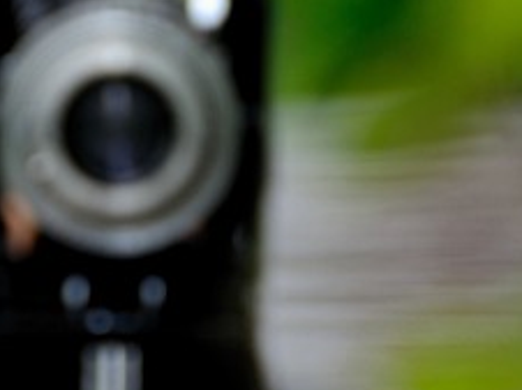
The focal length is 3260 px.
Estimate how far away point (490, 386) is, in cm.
31.6
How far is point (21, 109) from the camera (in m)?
0.806
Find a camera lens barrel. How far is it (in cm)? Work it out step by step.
Position in the image: (116, 128)
Edges: (72, 5), (160, 248)
Apparent size = √((160 − 72)² + (248 − 5)²) = 258 px
Physical size ≈ 6.4 cm
Depth = focal length × physical size / apparent size = 3260 × 6.4 / 258 = 80.9 cm
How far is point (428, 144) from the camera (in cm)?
29.5
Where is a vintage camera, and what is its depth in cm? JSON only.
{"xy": [86, 88], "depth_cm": 80.6}
